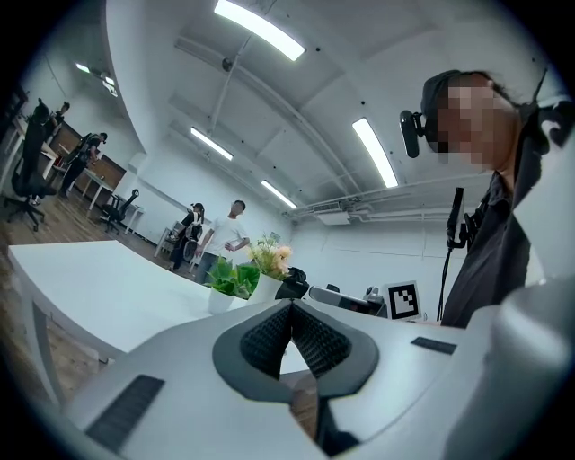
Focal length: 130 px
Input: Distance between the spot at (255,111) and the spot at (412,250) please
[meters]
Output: The segment joining the spot at (255,111) and the spot at (412,250) has a length of 4.34 metres.
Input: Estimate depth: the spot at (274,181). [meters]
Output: The camera is separated from the spot at (274,181) by 3.74 metres.
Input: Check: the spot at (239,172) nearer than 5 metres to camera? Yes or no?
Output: yes
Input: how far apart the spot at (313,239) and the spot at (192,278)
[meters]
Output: Taking depth into account, the spot at (313,239) and the spot at (192,278) are 3.63 metres apart.
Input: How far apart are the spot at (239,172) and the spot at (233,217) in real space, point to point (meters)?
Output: The direct distance between the spot at (239,172) and the spot at (233,217) works out to 2.79 metres.
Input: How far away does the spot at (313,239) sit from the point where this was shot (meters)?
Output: Seen from the camera, the spot at (313,239) lies at a depth of 4.56 metres.
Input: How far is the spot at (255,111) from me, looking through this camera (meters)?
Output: The depth of the spot at (255,111) is 2.24 metres.
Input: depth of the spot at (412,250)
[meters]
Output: The spot at (412,250) appears at a camera distance of 2.21 metres.
